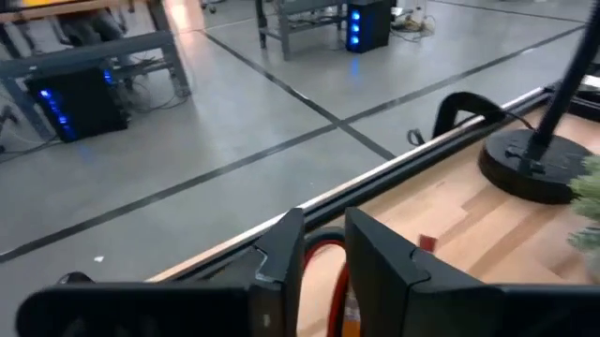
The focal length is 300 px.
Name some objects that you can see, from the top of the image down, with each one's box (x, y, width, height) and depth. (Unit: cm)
- black computer tower: [346, 0, 45, 53]; 313.5 cm
- gray metal workbench: [0, 0, 190, 140]; 198.2 cm
- black computer tower: [25, 64, 103, 78]; 211.1 cm
- black lamp base: [478, 129, 114, 75]; 35.6 cm

